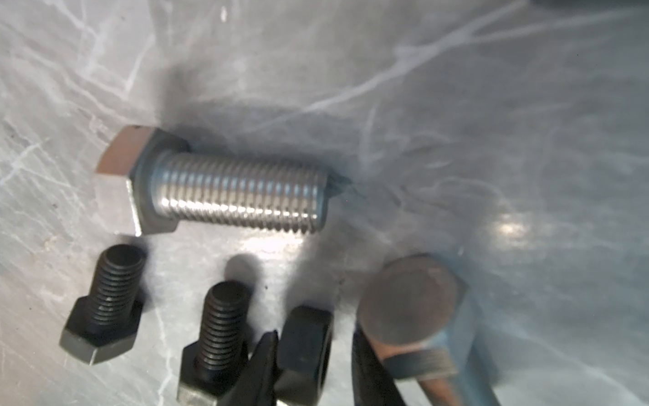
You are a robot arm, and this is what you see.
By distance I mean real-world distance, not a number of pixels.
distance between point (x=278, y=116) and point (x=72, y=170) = 76 millimetres
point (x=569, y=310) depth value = 79 millimetres
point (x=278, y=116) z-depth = 73 millimetres
